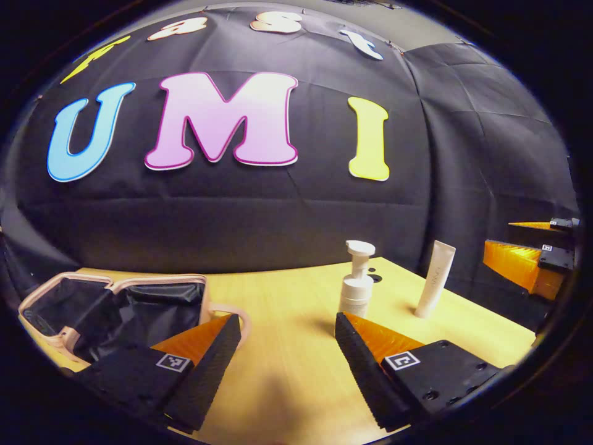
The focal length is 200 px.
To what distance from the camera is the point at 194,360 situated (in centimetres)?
6.5

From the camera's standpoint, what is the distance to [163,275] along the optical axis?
0.487m

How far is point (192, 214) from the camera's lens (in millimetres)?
444

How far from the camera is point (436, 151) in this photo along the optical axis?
2.052 feet

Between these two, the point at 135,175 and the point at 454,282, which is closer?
the point at 135,175

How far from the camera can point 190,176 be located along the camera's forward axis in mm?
407

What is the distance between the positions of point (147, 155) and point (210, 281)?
0.407 m

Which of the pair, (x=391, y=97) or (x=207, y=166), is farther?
(x=391, y=97)

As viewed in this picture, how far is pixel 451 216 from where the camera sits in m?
0.618

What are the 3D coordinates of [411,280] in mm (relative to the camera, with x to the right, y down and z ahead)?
(333, 187, 489)

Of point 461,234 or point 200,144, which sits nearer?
point 200,144

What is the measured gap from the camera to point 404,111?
57.7 centimetres

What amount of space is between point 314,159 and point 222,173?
23.1 centimetres

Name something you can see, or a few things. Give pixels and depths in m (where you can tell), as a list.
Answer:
- pump bottle [356,278]: 0.274 m
- suitcase [113,309]
- tube [436,278]: 0.283 m
- table [286,371]: 0.214 m

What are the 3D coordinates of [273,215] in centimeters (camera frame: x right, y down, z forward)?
(-5.6, -2.0, 49.8)

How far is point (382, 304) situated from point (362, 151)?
0.467 m

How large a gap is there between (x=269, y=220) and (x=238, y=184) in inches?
5.02

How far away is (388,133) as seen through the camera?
0.554 metres
